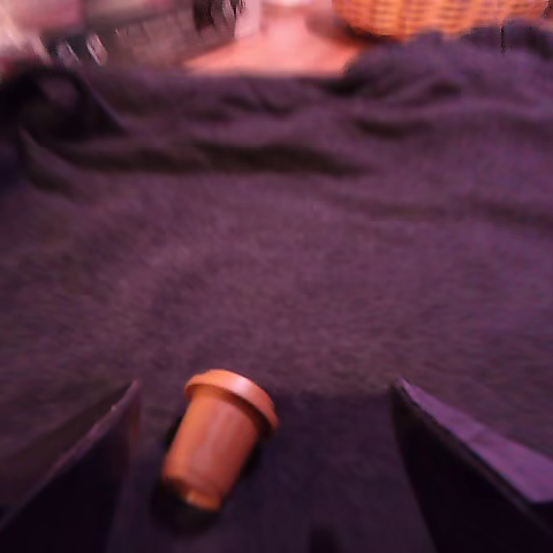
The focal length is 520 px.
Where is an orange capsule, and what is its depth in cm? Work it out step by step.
Location: (218, 436)
Endpoints: (172, 488), (249, 380)
Size in pixels = sqrt((249 - 172)^2 + (488 - 380)^2) = 133 px
Physical size ≈ 3.7 cm
Depth = focal length * physical size / size in pixels = 520 * 3.7 / 133 = 14.5 cm
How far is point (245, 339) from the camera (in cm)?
20.0
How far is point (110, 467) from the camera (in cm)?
10.7
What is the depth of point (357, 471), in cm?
16.1
